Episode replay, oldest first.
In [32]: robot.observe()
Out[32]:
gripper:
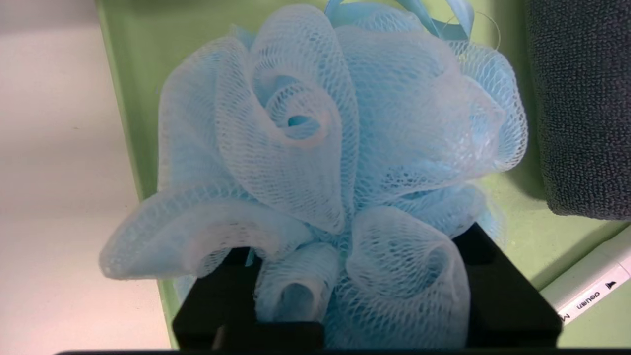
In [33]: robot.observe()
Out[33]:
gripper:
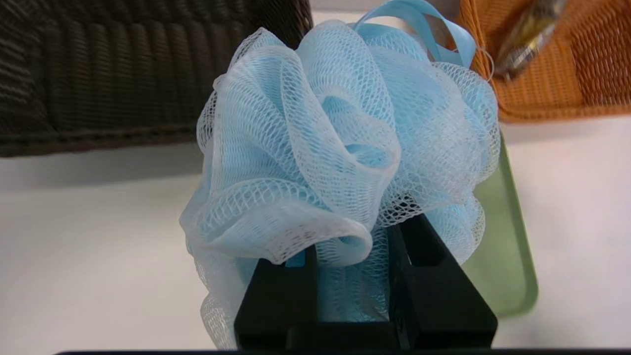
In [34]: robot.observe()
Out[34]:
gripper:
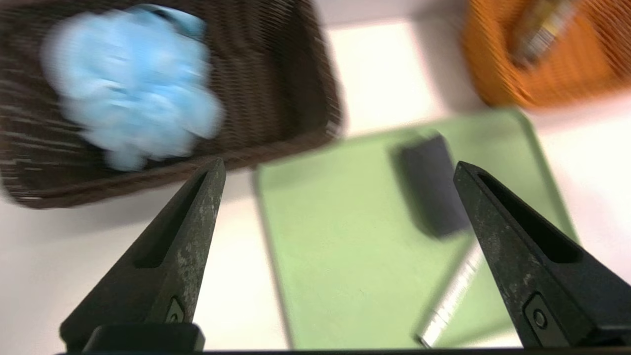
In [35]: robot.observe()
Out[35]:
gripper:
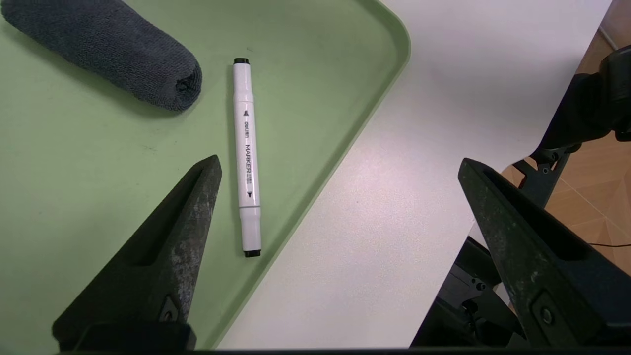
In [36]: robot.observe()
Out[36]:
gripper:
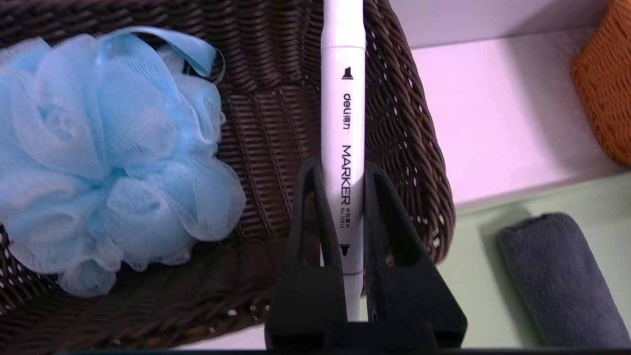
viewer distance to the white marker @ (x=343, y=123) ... 4.2 inches
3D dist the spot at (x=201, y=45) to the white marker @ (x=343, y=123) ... 5.4 inches
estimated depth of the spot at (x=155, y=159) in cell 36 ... 6.5 inches
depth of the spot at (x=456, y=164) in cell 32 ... 3.6 inches
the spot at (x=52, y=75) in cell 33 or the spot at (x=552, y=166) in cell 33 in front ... The spot at (x=52, y=75) in cell 33
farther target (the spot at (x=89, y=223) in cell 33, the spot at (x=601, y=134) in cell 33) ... The spot at (x=601, y=134) in cell 33
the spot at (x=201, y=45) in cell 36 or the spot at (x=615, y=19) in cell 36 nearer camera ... The spot at (x=201, y=45) in cell 36
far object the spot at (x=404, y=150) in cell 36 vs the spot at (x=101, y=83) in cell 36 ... The spot at (x=404, y=150) in cell 36
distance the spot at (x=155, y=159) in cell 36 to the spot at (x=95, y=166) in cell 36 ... 1.0 inches
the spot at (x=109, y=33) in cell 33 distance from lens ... 14.0 inches
